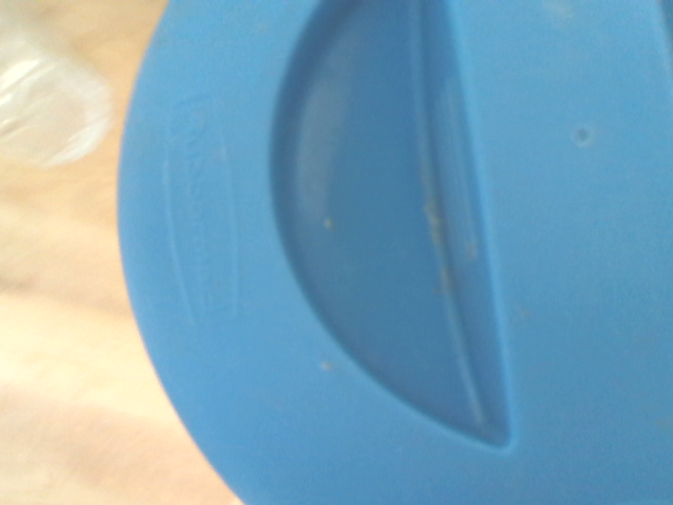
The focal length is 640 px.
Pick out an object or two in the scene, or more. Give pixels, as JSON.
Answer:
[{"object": "blue lid", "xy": [421, 253]}]

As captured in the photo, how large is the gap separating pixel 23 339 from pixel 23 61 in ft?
0.548

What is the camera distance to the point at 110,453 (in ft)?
1.275

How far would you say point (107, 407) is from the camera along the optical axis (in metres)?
0.390

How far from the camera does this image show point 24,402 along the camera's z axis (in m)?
0.392

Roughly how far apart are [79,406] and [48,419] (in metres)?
0.020

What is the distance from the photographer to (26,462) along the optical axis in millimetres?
392

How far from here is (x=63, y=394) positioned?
1.282 ft

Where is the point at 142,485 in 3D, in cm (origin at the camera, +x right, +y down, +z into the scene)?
(-11.8, 14.4, 38.7)

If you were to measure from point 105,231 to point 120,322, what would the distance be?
5.6 centimetres

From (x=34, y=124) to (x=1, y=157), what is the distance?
28 mm

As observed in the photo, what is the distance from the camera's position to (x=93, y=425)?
39.0 cm

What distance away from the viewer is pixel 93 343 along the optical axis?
390 millimetres

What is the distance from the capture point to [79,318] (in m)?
0.391

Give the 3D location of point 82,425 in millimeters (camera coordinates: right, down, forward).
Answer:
(-155, 108, 390)
